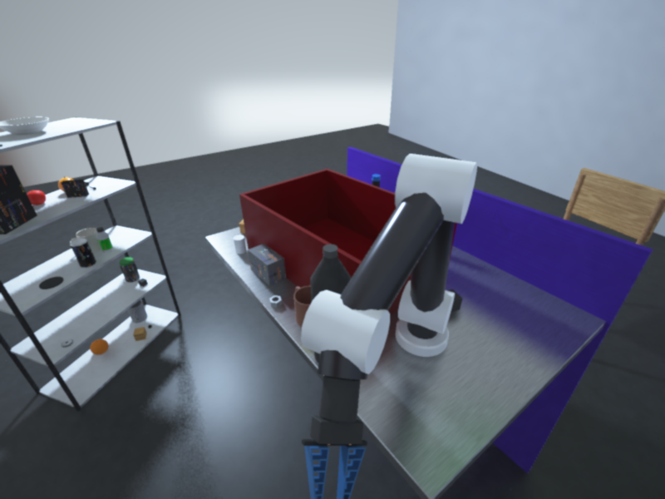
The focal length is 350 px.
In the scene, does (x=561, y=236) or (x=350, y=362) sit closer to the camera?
(x=350, y=362)

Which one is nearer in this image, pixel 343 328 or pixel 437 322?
pixel 343 328

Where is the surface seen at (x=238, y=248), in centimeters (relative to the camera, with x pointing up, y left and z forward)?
(0.5, 34.4, 126.1)

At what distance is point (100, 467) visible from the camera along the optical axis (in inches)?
55.15

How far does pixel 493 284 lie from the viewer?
3.620 feet

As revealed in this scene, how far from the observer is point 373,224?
130.5 centimetres

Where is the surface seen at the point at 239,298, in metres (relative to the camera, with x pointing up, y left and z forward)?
(-0.329, 0.617, 2.301)

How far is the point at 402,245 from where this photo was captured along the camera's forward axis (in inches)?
21.24

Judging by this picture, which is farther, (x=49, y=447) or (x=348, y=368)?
(x=49, y=447)

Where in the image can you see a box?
(267,264)

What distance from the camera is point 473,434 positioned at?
2.262 feet

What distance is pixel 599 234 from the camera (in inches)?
35.67

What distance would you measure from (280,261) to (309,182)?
41.3 cm

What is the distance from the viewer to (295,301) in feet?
3.02

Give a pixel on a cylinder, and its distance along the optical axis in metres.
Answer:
(239, 244), 1.252 metres

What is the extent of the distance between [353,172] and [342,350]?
49.76 inches

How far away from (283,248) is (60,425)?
1.42 metres

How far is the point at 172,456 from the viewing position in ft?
4.72

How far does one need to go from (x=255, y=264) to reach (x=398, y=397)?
0.61m
